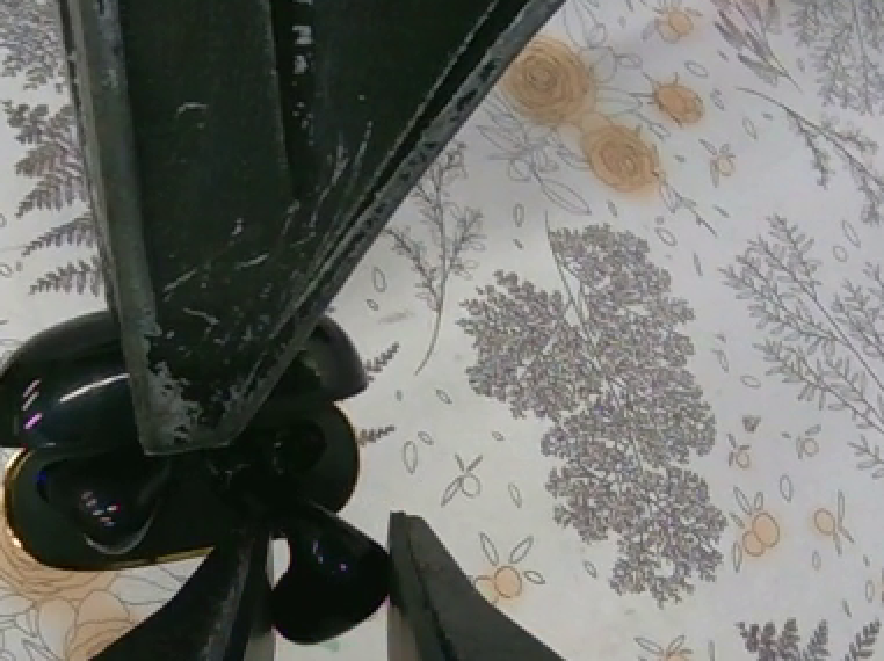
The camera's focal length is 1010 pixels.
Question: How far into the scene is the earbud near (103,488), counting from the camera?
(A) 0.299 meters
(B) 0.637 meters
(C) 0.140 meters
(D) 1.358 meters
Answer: C

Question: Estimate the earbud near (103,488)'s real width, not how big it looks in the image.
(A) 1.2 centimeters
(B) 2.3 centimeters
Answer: A

